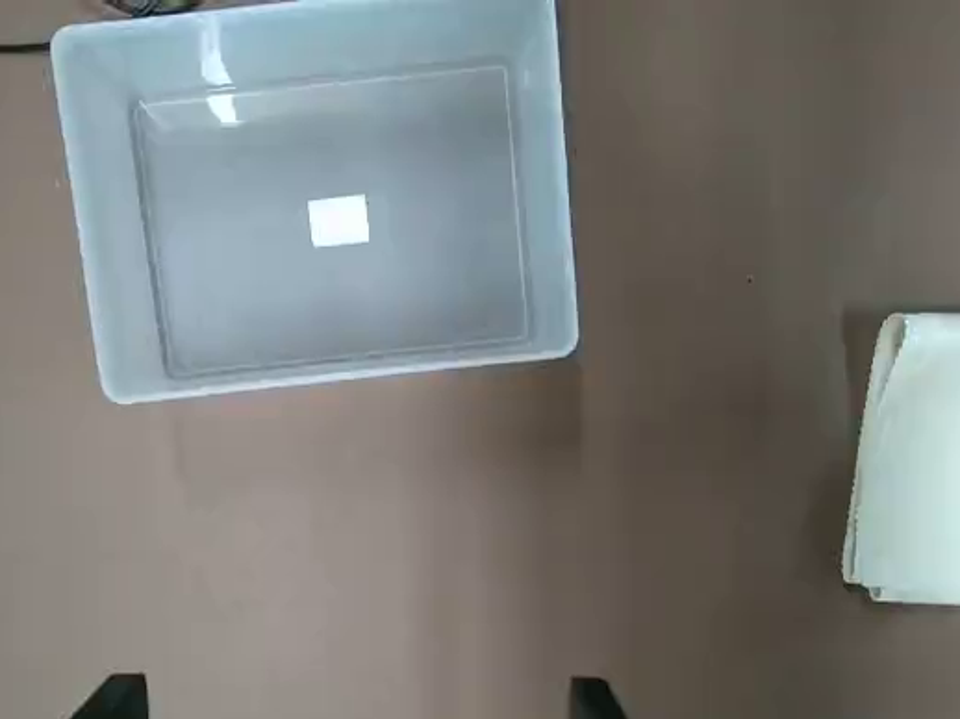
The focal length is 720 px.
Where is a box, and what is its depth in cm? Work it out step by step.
Location: (82, 223)
Opposite edges: (77, 217), (565, 165)
Apparent size = sqrt((565 - 77)^2 + (217 - 165)^2) = 491 px
True size ≈ 32.2 cm
Depth = focal length * true size / apparent size = 720 * 32.2 / 491 = 47.2 cm
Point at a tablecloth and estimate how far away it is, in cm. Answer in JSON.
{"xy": [927, 466], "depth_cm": 58.2}
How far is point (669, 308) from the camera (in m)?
0.576
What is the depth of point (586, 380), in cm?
58.4
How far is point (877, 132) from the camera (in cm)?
55.9
